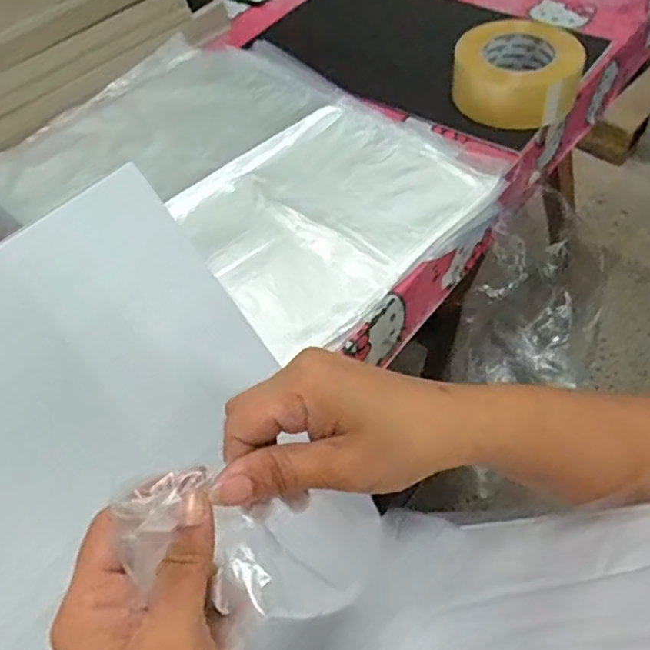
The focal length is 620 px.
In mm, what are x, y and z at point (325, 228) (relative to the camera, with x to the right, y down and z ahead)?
(2, -87, 555)

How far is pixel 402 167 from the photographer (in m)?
0.601

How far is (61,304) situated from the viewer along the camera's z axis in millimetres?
363

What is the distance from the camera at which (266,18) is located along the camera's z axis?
0.791 metres

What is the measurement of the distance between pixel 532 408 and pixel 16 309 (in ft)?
0.908

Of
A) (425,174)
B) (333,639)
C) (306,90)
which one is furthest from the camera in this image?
(306,90)

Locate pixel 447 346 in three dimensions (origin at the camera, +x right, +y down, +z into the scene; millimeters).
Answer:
(162, 28, 800)

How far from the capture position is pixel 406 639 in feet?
1.259

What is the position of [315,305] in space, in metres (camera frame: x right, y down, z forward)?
(-0.007, -0.016, 0.511)

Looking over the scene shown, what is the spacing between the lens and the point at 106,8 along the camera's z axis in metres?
0.692

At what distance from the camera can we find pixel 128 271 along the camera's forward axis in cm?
38.2

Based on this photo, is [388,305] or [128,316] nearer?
[128,316]

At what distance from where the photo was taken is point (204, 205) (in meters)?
0.584

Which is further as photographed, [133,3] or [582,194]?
[582,194]

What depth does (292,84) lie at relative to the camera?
0.695 meters

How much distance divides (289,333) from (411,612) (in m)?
0.220

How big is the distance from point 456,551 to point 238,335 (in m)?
0.204

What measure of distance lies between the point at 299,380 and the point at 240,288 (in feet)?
0.911

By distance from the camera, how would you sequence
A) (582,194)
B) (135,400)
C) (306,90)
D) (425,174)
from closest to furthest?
(135,400)
(425,174)
(306,90)
(582,194)

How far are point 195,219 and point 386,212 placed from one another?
0.569 feet

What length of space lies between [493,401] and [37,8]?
0.625 meters

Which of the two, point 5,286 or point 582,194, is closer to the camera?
point 5,286

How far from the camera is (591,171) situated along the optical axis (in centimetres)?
167.3
